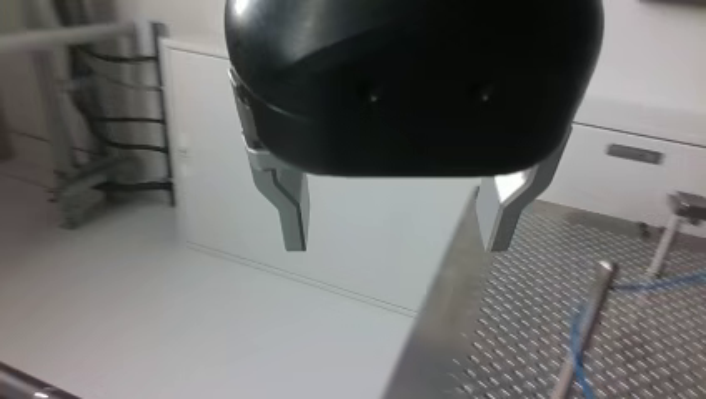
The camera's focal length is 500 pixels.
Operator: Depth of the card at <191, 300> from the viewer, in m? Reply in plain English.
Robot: I'd need a view that shows the card, and this one doesn't.
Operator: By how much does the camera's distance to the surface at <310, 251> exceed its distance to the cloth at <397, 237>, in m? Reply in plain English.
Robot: I don't see the cloth anywhere in the frame.
